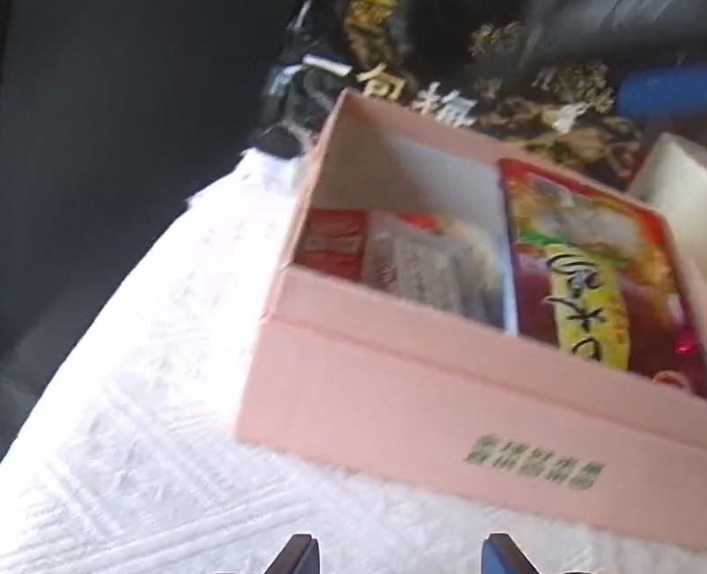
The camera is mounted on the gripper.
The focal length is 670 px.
- Does the surface at (343,538) lie farther from the camera than the surface at (653,184)?
1. Yes
2. No
- 2
- If you stretched a string from the surface at (553,564) straight to the surface at (193,5), how long would it be?
1. 0.533m
2. 0.289m
3. 0.984m
- 1
- Which object, the surface at (553,564) or the surface at (684,323), has more distance to the camera?
1. the surface at (553,564)
2. the surface at (684,323)
- 2
- How far is the surface at (684,323) located from the surface at (637,411)?
1. 0.049m
2. 0.092m
3. 0.026m
4. 0.172m
- 2
- From the camera's point of view, which is nearer: the surface at (193,5) or the surface at (26,547)?
1. the surface at (26,547)
2. the surface at (193,5)
- 1
- What distance separates the surface at (637,411) from the camera?
1. 0.060m
2. 0.109m
3. 0.199m
4. 0.364m
- 3
